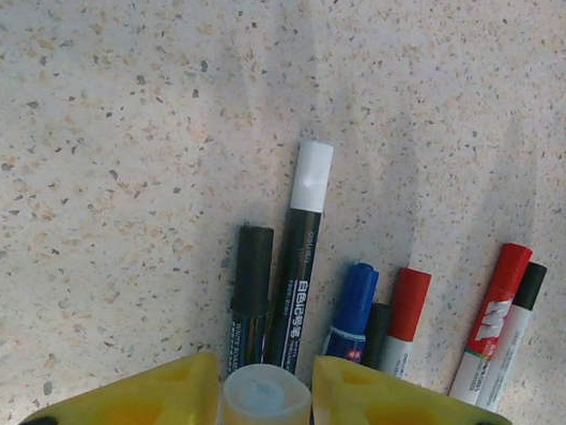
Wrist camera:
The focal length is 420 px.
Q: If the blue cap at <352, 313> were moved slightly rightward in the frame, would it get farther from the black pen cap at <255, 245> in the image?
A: yes
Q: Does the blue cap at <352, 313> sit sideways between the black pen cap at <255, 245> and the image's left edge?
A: no
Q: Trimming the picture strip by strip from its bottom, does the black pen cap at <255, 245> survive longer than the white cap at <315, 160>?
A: no
